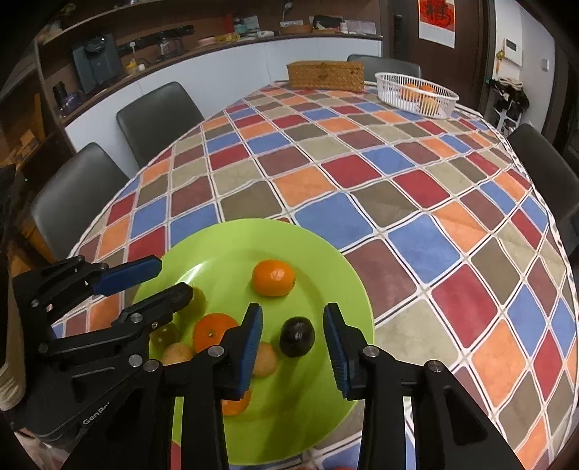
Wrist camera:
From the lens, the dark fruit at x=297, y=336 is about 143 mm away.
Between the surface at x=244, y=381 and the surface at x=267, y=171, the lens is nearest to the surface at x=244, y=381.
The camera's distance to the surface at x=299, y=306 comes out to 181 mm.
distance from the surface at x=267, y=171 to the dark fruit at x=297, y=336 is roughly 245 mm
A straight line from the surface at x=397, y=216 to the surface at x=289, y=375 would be 200 mm long.
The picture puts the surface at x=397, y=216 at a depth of 236 mm.
